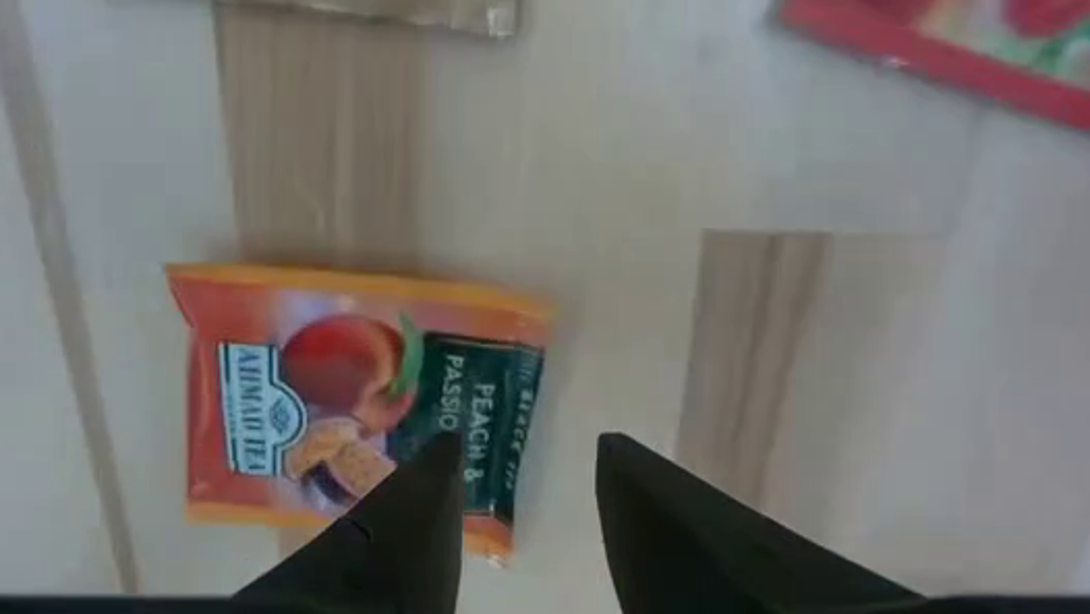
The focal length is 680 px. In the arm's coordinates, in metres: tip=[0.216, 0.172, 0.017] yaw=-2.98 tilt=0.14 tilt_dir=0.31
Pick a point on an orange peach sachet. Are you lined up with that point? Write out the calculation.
Orange peach sachet: pixel (353, 413)
Where the gripper would land: (539, 376)
Gap right in the image ~ -0.039 m
Gap up in the image ~ -0.010 m
Image right, in the arm's axes = (cos(yaw), sin(yaw)) = (cos(-2.98), sin(-2.98)) = (-0.987, -0.161)
Image up, in the arm's axes = (-sin(yaw), cos(yaw)) = (0.161, -0.987)
Move = gap right * image right + gap up * image up = -0.039 * (-0.987, -0.161) + (-0.010) * (0.161, -0.987) = (0.037, 0.016) m
Goal = tip + move = (0.216, 0.172) + (0.037, 0.016) = (0.253, 0.188) m
Distance to move = sqrt(0.037**2 + 0.016**2) = 0.040 m
Lined up (within 0.02 m)? 0.040 >= 0.02, so no
